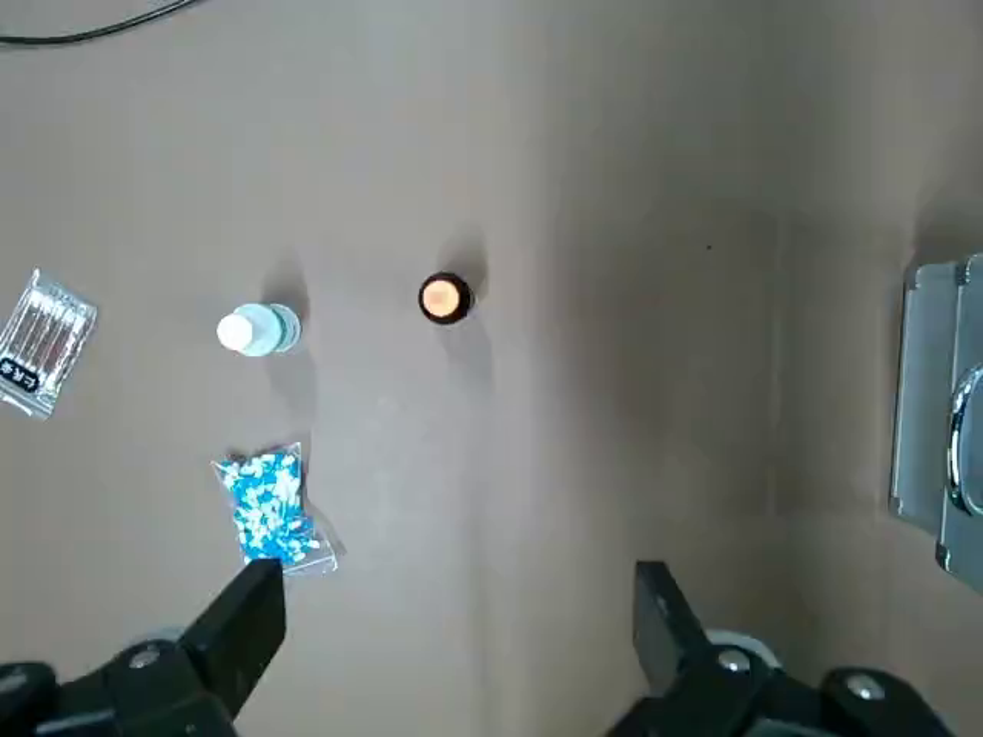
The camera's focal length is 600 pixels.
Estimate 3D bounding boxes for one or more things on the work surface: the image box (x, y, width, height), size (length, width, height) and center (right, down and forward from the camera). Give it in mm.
- black cylindrical bottle: [418, 272, 57, 54]; [42, 40, 94]; [-39, -61, 528] mm
- small white bottle: [217, 302, 84, 56]; [43, 38, 96]; [-203, -35, 530] mm

